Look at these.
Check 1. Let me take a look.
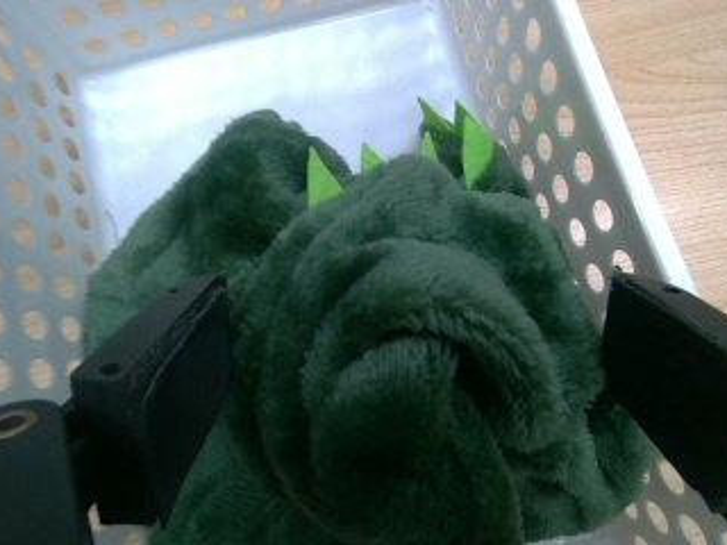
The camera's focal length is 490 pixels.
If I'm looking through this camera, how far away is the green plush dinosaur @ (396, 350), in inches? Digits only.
3.2
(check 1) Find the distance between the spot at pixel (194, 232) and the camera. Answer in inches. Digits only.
5.5
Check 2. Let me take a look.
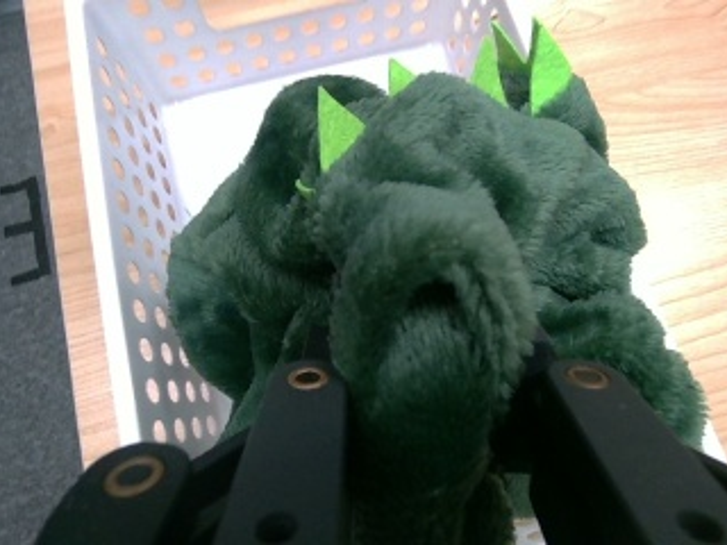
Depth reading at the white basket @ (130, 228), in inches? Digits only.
7.2
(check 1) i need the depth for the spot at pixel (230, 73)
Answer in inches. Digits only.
8.1
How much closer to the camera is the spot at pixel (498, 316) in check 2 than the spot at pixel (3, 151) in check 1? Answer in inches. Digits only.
3.0
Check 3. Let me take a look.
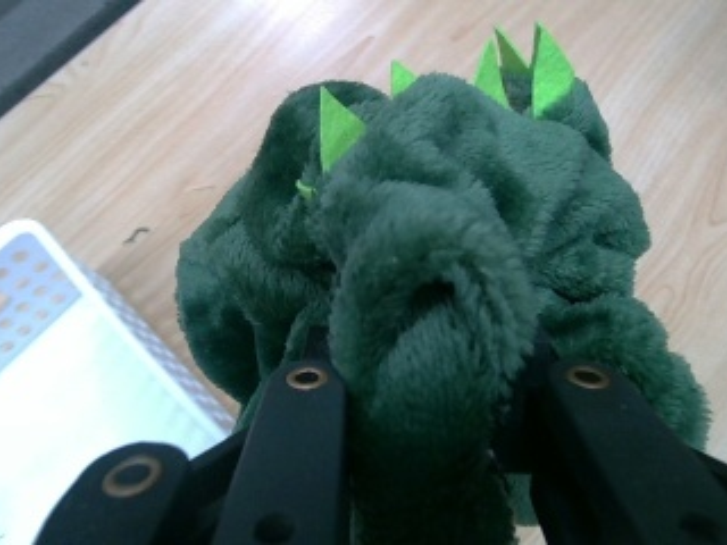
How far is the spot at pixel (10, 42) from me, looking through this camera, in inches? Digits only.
47.1
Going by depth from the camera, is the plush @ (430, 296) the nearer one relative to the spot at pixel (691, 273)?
Yep.
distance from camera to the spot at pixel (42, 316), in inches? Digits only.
12.5
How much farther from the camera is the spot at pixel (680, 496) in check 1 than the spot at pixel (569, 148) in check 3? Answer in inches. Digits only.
1.3
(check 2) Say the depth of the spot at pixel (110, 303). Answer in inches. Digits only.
6.3
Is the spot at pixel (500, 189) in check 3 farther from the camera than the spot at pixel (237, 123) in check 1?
Nope.
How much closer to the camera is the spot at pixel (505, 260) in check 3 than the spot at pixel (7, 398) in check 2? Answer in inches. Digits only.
29.2
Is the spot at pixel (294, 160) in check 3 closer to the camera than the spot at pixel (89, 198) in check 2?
Yep.
